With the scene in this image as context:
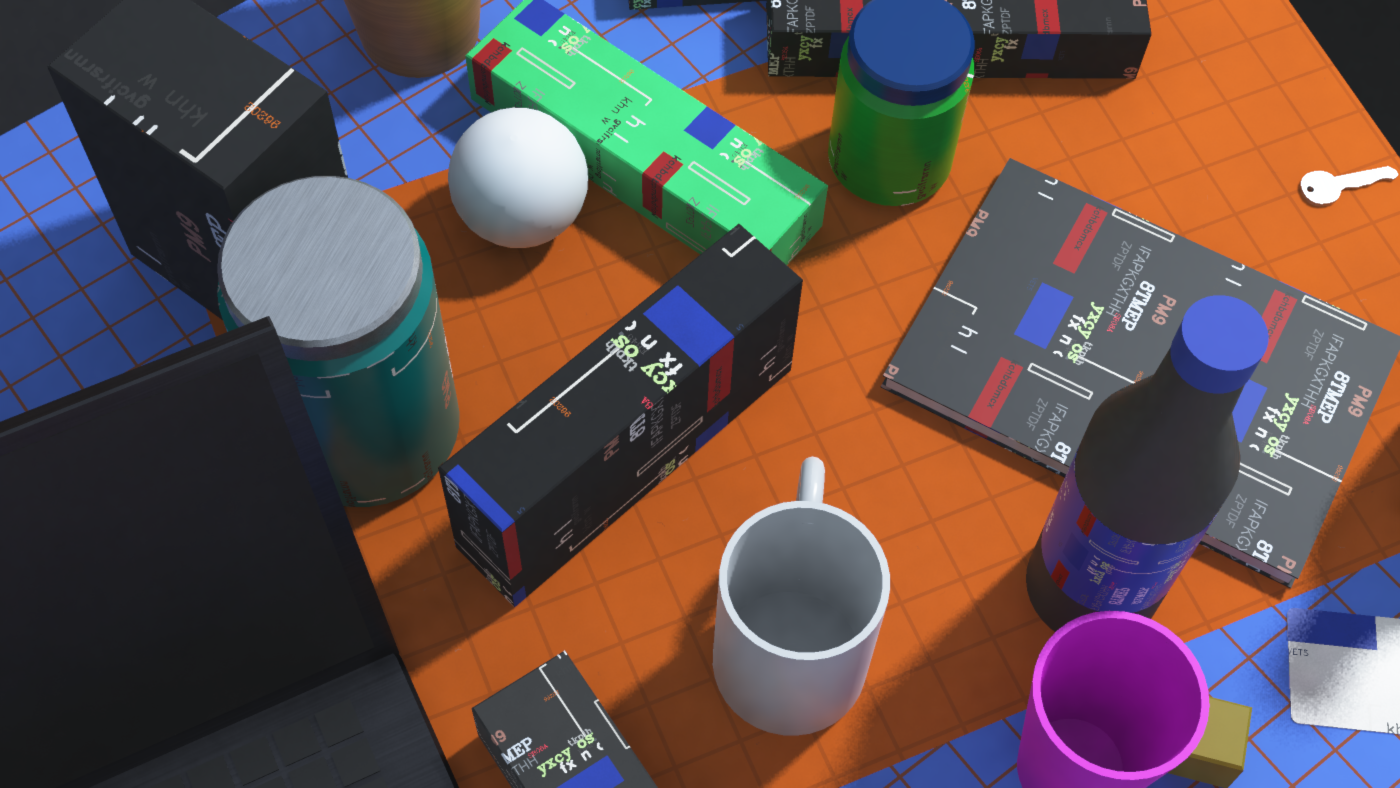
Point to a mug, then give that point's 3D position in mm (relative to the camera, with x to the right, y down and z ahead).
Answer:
(798,605), at (44, 94, 872)

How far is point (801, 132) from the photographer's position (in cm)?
99.5

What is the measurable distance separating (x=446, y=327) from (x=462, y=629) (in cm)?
15.4

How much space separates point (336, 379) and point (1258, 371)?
0.432 meters

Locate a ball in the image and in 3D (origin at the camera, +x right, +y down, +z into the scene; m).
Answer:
[517, 177], at (-0.084, -0.100, 0.906)

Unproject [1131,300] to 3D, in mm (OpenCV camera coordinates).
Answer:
(207, -45, 939)

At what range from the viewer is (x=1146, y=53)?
3.357 ft

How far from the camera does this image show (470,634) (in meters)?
0.867

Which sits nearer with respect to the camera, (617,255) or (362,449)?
(362,449)

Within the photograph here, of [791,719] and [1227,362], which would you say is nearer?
[1227,362]

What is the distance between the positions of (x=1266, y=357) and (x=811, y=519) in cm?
26.3

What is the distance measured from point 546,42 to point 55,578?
0.375 metres

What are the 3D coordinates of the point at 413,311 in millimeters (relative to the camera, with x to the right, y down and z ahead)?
(-115, -33, 787)

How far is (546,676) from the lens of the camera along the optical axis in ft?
2.683

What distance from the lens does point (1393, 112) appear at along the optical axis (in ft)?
4.334

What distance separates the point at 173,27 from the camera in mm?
830

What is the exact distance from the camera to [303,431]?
0.750 metres

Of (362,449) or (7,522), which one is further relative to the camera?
(362,449)

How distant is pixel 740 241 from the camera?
864 mm
